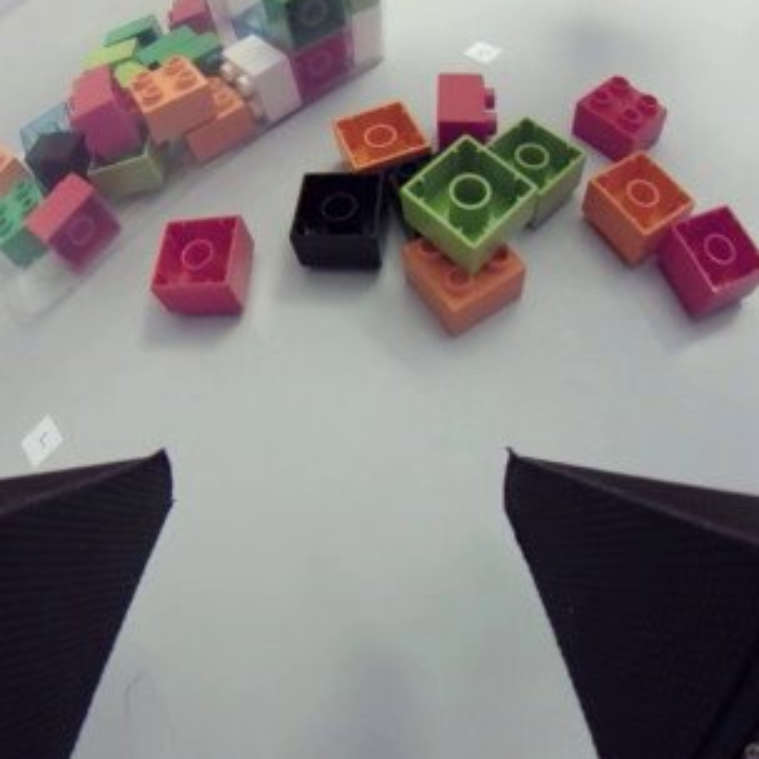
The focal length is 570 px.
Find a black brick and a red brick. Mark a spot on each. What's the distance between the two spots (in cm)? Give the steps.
Black brick: at (338, 218), depth ≈ 20.2 cm
Red brick: at (200, 263), depth ≈ 21.6 cm
Difference in the image plane ≈ 5.5 cm
Depth difference = 21.6 - 20.2 = 1.4 cm
Total distance = √(difference in the image plane² + depth difference²) = √(5.5² + 1.4²) = 5.7 cm
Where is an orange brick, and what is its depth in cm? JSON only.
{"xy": [463, 283], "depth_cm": 18.5}
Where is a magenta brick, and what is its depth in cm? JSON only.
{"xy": [710, 263], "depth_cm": 17.1}
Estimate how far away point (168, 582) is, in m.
0.172
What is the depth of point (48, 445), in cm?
20.5
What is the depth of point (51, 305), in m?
0.238
